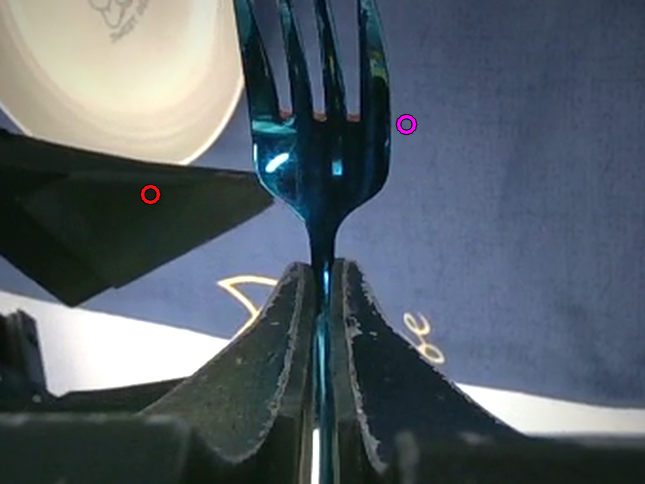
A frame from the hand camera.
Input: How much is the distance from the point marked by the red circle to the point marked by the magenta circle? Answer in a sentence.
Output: Measured point to point, the point marked by the red circle and the point marked by the magenta circle are 0.163 m apart.
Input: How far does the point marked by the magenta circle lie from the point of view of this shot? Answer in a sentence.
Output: The distance from the camera to the point marked by the magenta circle comes out to 0.352 m.
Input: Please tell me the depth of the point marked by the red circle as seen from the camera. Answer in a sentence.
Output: From where the picture was taken, the point marked by the red circle is about 0.223 m away.
